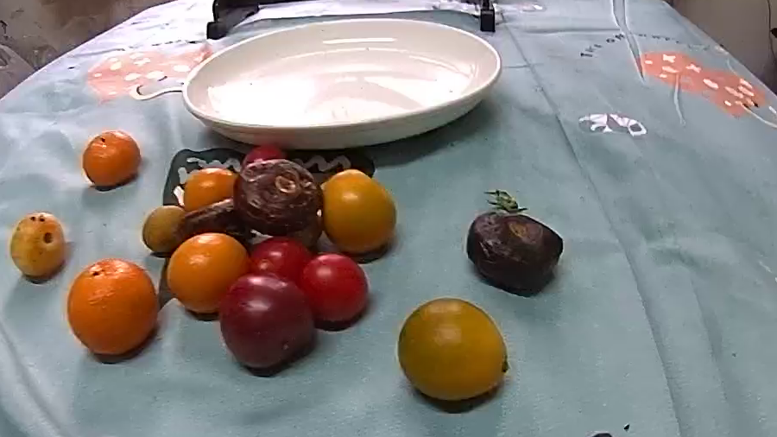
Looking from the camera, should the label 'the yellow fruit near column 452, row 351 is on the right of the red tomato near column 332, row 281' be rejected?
no
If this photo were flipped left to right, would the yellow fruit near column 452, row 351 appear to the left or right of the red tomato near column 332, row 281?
left
